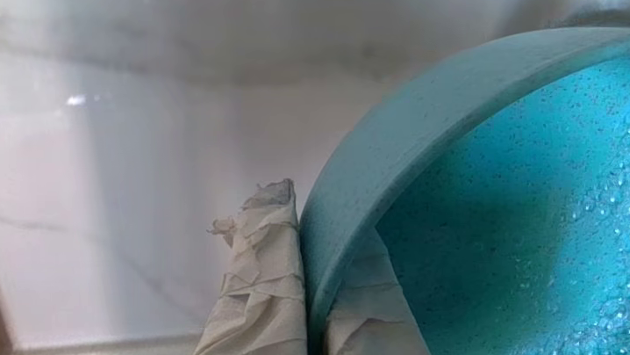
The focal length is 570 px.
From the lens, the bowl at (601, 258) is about 18 centimetres away.
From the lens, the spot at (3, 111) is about 35 centimetres away.
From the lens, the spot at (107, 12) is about 34 centimetres away.
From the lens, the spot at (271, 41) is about 37 centimetres away.
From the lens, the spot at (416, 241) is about 17 centimetres away.
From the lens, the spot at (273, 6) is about 36 centimetres away.
